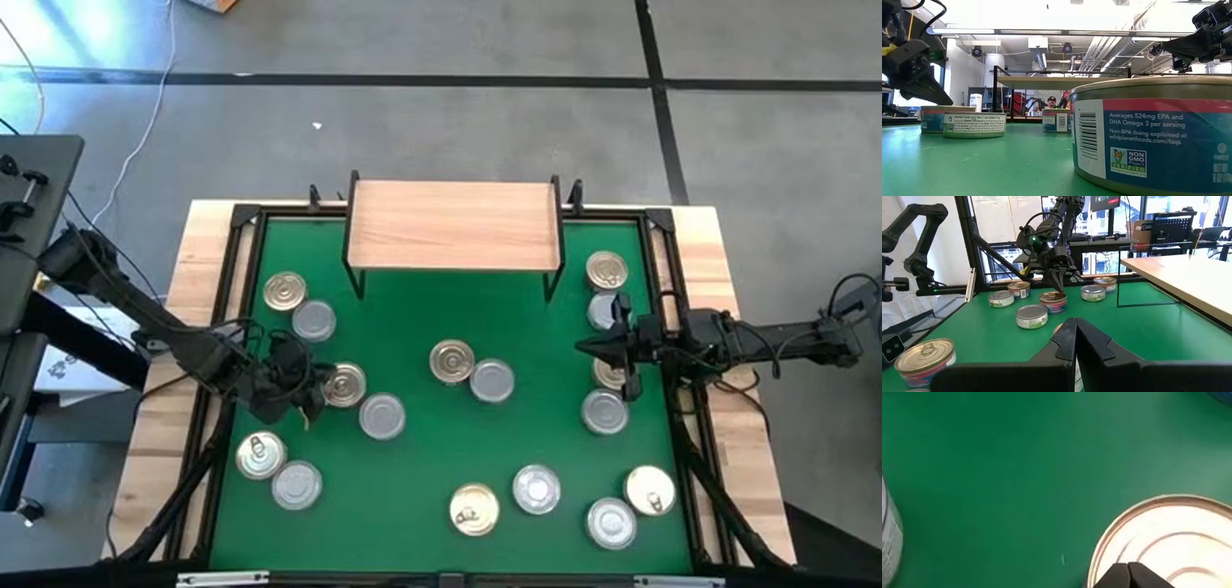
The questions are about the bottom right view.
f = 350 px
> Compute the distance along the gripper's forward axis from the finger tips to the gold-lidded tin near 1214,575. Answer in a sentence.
Moving straight along its axis, the tool tip reaches the level of the gold-lidded tin near 1214,575 after 2.1 cm.
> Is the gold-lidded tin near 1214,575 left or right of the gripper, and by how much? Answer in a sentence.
To line the gripper up with the gold-lidded tin near 1214,575, it needs to move 3.4 cm to the right.
